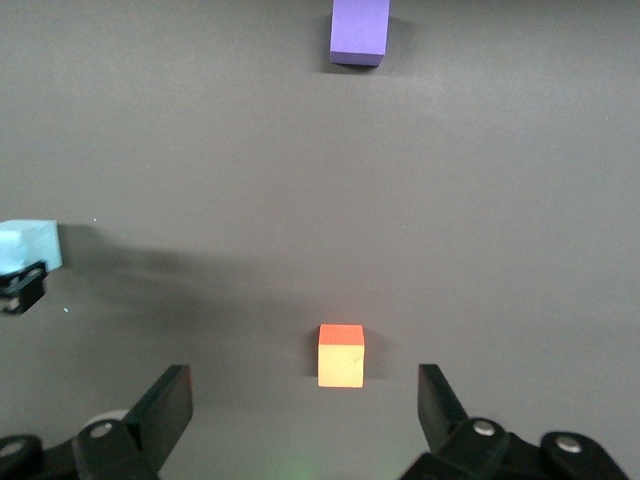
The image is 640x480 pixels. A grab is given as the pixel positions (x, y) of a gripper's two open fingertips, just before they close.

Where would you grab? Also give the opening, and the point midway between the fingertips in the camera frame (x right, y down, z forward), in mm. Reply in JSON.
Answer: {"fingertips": [[311, 352], [369, 355]], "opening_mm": 80, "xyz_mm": [25, 156, 540]}

